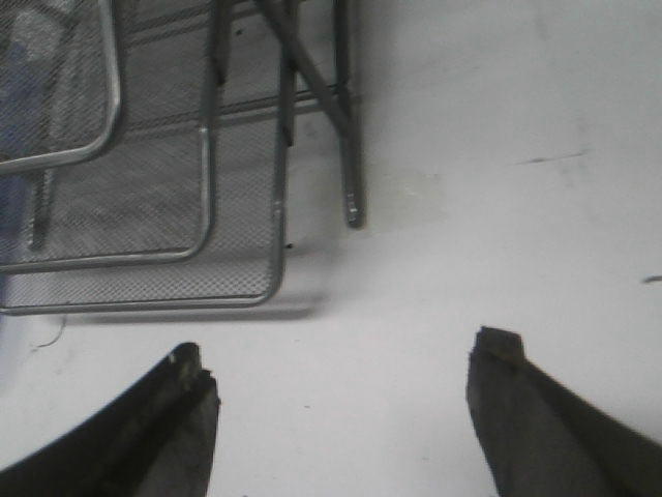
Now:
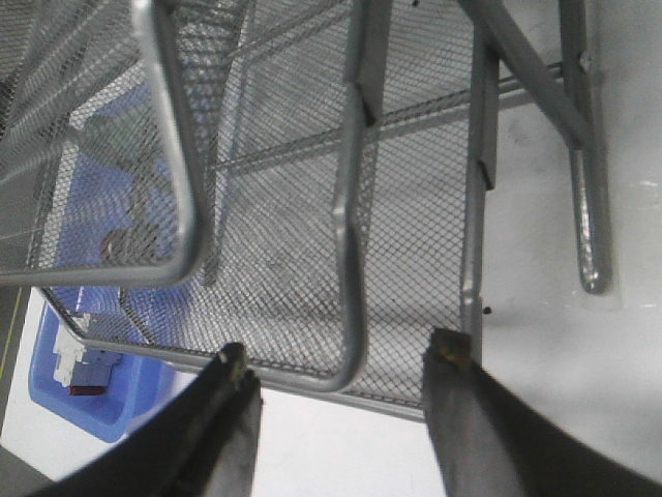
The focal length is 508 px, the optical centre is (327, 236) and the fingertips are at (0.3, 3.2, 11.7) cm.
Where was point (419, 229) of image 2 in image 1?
[240, 190]
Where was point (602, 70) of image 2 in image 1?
[360, 94]
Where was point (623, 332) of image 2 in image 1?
[370, 251]
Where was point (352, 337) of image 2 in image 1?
[207, 212]
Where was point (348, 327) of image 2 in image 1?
[204, 205]
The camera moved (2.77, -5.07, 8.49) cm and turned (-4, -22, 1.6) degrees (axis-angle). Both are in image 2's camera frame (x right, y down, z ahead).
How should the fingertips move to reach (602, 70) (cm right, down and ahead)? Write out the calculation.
In image 1: (360, 94)
Lens distortion: small
Corrected for the turn = (360, 94) rotated by (4, 22, -1.6) degrees = (570, 33)
Shift in y = 33 - 70 = -37 px
Pixels from centre = 33 - 236 = -203 px
Depth = (focal length * move down - pixels from centre * move ahead) / shift = (508 * (-5.07) - (-203) * 8.49) / (-37) = (-2575.56 - (-1723.47)) / (-37) = -852.09 / (-37) = 23.0 cm
Right of the camera ≈ 12.3 cm
Down from the camera ≈ -7.4 cm
From the fingertips = (right, down, depth) - fingertips = (12.3, -7.4, 23.0) - (0.3, 3.2, 11.7) = (12.0, -10.6, 11.3) cm
Between the fingers? no
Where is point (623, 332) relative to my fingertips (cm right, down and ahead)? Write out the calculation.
In image 1: (370, 251)
Lens distortion: small
Corrected for the turn = (370, 251) rotated by (4, 22, -1.6) degrees = (584, 210)
Shift in y = 210 - 332 = -122 px
Pixels from centre = 210 - 236 = -26 px
Depth = (focal length * move down - pixels from centre * move ahead) / shift = (508 * (-5.07) - (-26) * 8.49) / (-122) = (-2575.56 - (-220.74)) / (-122) = -2354.82 / (-122) = 19.3 cm
Right of the camera ≈ 11.1 cm
Down from the camera ≈ 3.6 cm
From the fingertips = (right, down, depth) - fingertips = (11.1, 3.6, 19.3) - (0.3, 3.2, 11.7) = (10.8, 0.4, 7.6) cm
Between the fingers? no
